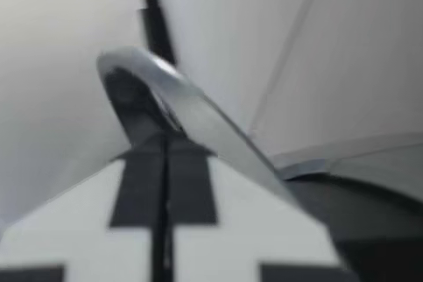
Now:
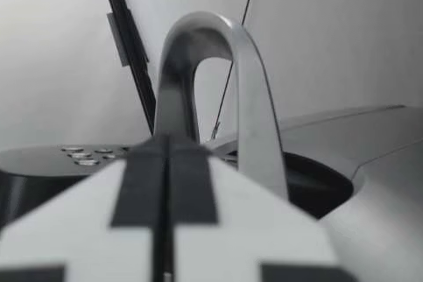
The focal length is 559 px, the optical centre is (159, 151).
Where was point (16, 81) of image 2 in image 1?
[35, 76]
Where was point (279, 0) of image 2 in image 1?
[343, 6]
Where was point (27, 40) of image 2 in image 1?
[51, 33]
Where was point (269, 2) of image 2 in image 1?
[329, 7]
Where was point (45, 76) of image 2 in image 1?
[66, 72]
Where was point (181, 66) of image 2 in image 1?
moved
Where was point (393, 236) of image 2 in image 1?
out of view
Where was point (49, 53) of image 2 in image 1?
[73, 48]
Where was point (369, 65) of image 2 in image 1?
out of view
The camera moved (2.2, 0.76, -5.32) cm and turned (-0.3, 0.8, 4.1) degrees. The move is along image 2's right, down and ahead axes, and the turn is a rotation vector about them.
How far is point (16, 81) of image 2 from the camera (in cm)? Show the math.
Same point in image 1: (35, 76)
Lens distortion: small
With the camera's turn undone = (35, 76) rotated by (0.3, -0.8, -4.1) degrees = (22, 82)
Disparity in x = 22 − 16 = 6 px, too small to triangulate
Depth by eye ≈ 84.6 cm
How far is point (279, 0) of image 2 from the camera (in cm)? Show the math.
Same point in image 1: (343, 6)
Lens distortion: small
With the camera's turn undone = (343, 6) rotated by (0.3, -0.8, -4.1) degrees = (324, -9)
Disparity in x = 324 − 279 = 45 px
Pixels from centre = 324 − 159 = 165 px
Depth = (focal length × move right − pixels from centre × move ahead) ÷ disparity = (559 × 2.2 − 165 × (-5.32)) ÷ 45 = (1229.8 − (-877.8)) ÷ 45 = 2107.6 ÷ 45 = 46.8 cm
